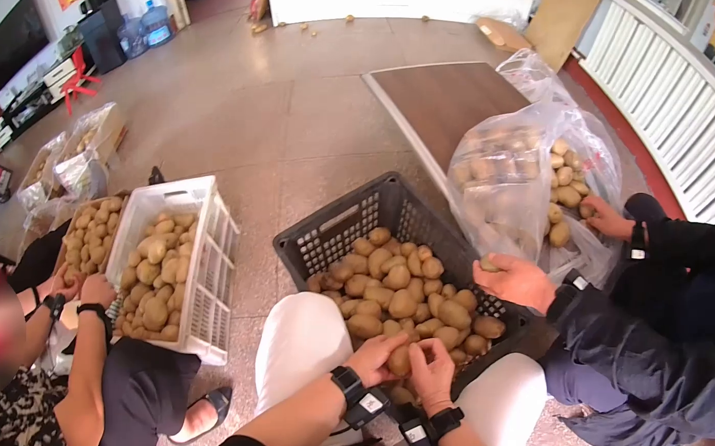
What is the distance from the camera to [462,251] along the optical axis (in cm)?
65.7

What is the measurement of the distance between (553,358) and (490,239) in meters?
0.300

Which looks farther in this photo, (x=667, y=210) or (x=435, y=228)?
(x=667, y=210)

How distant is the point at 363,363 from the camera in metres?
0.448

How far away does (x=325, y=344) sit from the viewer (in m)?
0.462

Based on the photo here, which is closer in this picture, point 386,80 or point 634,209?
point 634,209

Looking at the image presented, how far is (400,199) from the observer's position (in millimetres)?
805

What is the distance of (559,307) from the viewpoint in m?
0.379

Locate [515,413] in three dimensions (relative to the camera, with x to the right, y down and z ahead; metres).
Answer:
(0.249, 0.295, 0.387)

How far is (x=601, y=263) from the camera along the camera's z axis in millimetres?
607

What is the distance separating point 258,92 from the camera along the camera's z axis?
1519 mm

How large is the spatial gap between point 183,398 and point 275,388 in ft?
0.883

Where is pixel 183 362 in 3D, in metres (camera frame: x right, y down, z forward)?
(-0.349, 0.258, 0.509)

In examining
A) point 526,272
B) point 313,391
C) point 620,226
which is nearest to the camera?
point 313,391

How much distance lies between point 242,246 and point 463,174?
70.8 cm

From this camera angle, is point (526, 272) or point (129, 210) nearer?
point (526, 272)

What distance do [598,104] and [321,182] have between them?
1897 millimetres

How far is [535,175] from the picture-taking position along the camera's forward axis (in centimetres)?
65.6

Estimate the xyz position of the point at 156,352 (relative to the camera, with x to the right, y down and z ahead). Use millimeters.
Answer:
(-342, 200, 418)

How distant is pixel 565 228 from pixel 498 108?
49.3 centimetres

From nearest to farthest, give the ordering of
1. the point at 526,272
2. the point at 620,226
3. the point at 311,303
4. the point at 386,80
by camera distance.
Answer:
the point at 526,272
the point at 311,303
the point at 620,226
the point at 386,80

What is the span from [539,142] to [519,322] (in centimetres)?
42.1

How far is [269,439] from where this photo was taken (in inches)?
11.84
